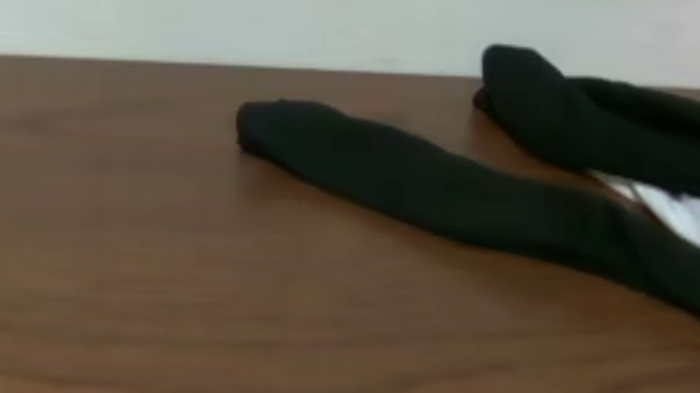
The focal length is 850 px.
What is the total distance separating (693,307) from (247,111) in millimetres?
250

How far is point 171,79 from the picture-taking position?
0.573 m

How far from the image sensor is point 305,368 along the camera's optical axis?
349mm

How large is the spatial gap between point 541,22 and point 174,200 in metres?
0.302

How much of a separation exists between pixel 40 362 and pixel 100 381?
27 mm

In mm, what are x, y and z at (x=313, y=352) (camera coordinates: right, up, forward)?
(-17, -66, 359)

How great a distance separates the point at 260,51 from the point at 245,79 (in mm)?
27

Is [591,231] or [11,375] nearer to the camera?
[11,375]

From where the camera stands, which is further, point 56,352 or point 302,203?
point 302,203

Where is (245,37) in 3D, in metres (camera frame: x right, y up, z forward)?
(-0.075, 0.110, 0.589)

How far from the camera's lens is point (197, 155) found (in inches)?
19.22

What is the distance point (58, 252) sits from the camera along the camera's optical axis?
1.292ft

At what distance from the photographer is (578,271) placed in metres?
0.433

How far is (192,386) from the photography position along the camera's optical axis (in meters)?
0.332

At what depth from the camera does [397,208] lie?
45.6 cm

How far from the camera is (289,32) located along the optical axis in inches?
23.25

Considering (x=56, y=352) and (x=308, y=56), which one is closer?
(x=56, y=352)

